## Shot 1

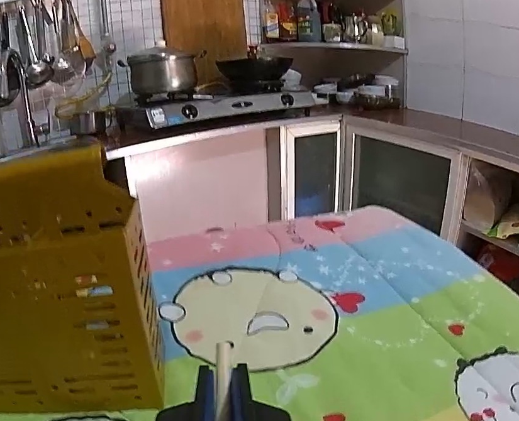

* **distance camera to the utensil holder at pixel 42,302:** 0.6ft.
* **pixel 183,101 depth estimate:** 4.2ft.
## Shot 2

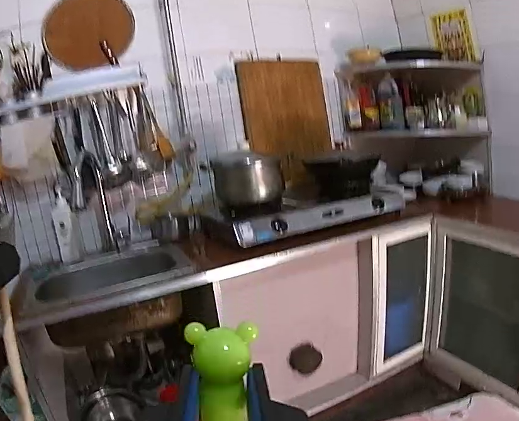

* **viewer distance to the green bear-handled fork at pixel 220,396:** 0.3ft.
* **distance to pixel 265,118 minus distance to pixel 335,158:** 0.9ft.
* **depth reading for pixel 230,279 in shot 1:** 1.2ft.
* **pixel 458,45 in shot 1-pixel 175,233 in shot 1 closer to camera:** Pixel 175,233 in shot 1.
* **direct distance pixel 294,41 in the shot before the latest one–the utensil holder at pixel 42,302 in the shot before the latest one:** 6.3ft.
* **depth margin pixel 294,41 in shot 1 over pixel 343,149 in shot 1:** 0.8ft.
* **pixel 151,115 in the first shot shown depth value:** 3.9ft.
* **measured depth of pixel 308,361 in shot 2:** 4.3ft.
